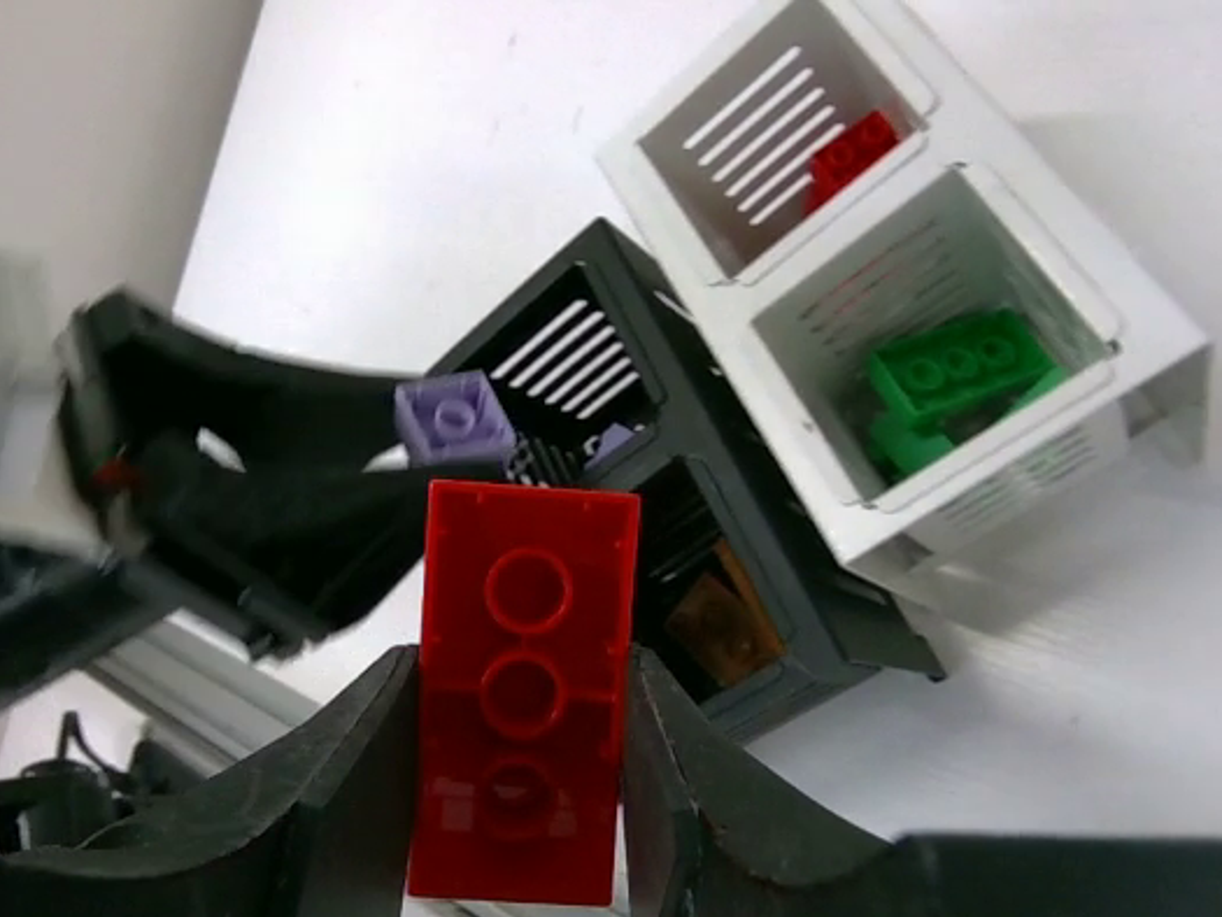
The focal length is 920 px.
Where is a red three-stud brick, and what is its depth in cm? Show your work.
Pixel: (527, 687)
Endpoints: (507, 900), (536, 487)
Span in pixels = sqrt((536 - 507)^2 + (900 - 487)^2) = 414 px
True span ≈ 6.2 cm
Distance from the camera = focal length * true span / span in pixels = 920 * 6.2 / 414 = 13.8 cm
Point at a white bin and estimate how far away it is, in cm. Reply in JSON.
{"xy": [657, 201], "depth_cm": 32.2}
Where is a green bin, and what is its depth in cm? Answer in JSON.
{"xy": [1164, 350], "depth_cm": 22.6}
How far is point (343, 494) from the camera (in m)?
0.27
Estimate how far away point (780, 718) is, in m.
0.35
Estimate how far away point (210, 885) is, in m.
0.06
